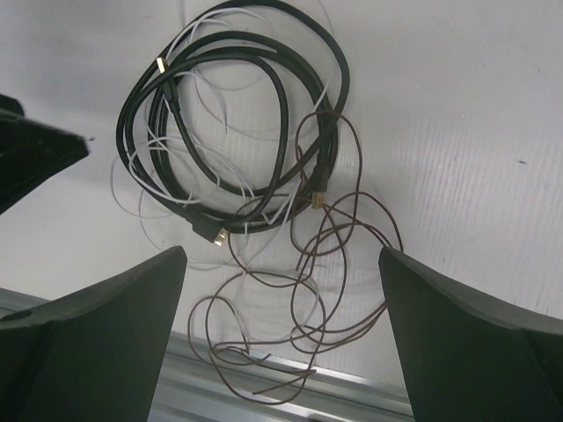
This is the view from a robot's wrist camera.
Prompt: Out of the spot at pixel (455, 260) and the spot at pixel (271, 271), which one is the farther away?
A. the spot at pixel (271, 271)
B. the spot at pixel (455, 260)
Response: A.

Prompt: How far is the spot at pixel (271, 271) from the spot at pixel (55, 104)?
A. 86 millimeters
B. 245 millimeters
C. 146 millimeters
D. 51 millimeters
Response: B.

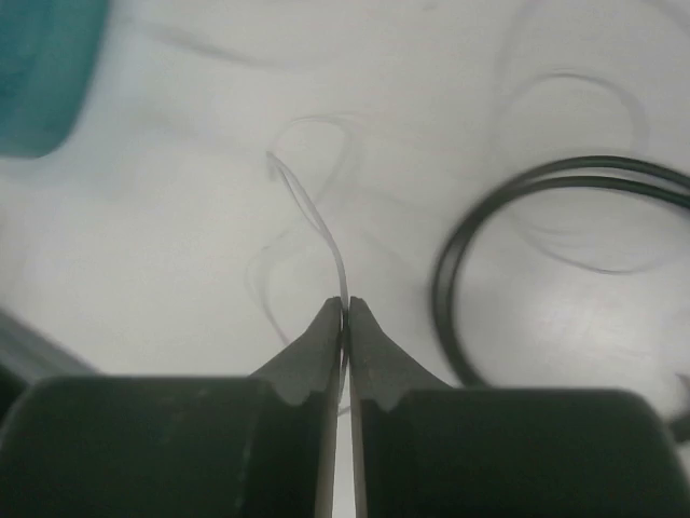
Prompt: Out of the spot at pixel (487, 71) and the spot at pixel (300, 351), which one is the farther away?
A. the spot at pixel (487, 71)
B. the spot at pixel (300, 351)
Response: A.

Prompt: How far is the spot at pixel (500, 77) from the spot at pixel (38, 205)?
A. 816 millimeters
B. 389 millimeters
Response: B.

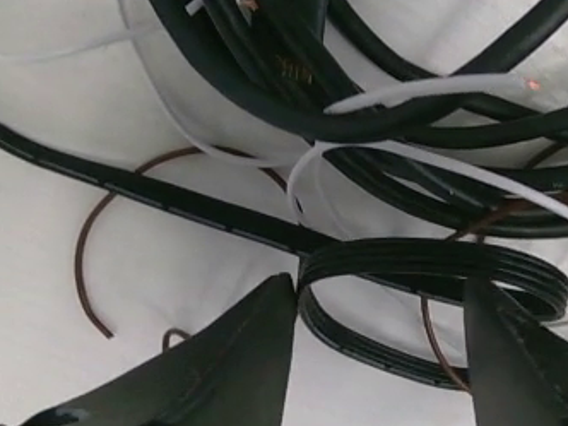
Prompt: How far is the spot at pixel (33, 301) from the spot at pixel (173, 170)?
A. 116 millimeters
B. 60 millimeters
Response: B.

